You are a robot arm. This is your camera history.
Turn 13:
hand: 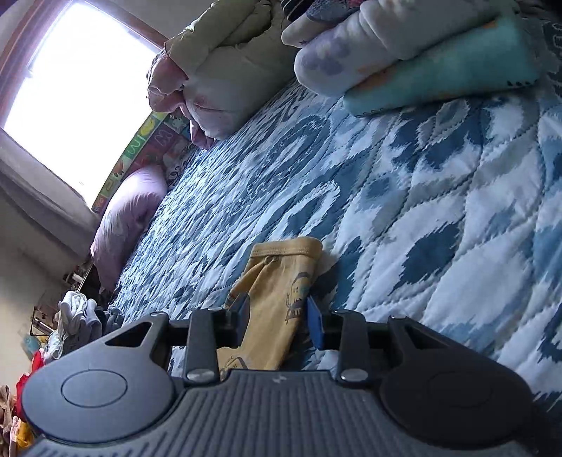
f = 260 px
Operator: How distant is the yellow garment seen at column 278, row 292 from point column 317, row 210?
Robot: Best guess: 7.7 cm.
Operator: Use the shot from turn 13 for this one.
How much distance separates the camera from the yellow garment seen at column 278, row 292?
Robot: Approximately 14.6 cm.
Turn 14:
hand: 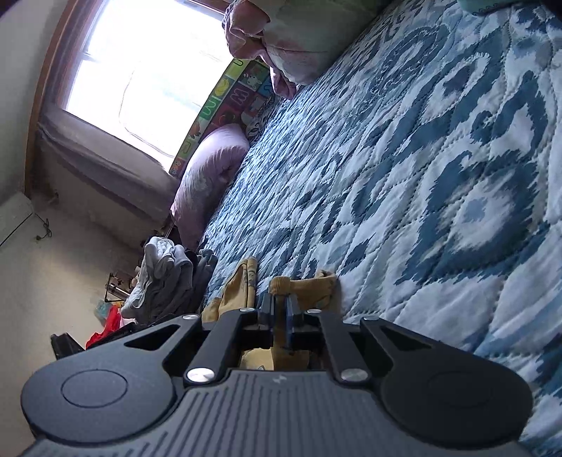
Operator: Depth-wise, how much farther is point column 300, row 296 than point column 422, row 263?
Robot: 2.5 cm, approximately.
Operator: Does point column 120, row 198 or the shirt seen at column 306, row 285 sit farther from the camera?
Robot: Point column 120, row 198 is farther.
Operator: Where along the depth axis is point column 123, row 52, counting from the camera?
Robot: The depth is 130.7 cm.
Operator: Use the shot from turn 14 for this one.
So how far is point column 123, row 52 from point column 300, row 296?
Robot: My estimate is 214.7 cm.
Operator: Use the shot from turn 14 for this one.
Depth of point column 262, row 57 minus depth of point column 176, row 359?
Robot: 73.3 cm behind.
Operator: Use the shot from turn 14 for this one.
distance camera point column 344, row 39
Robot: Maybe 58.2 cm.
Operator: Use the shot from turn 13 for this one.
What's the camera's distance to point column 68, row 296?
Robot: I'd estimate 51.1 cm.
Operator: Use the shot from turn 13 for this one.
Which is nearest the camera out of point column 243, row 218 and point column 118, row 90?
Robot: Looks like point column 243, row 218.
